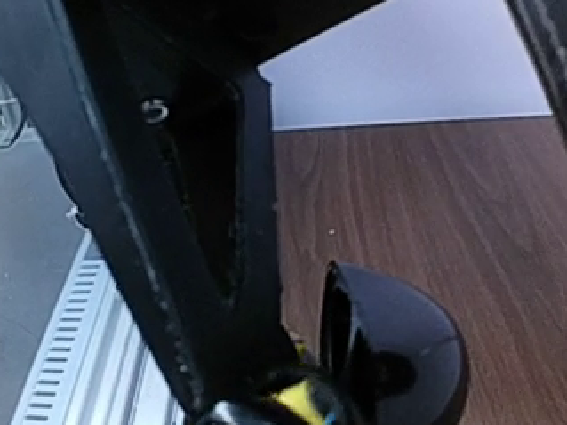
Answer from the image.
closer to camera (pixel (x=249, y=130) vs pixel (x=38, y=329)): pixel (x=249, y=130)
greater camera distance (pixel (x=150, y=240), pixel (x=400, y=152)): pixel (x=400, y=152)
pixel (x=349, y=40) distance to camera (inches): 26.7
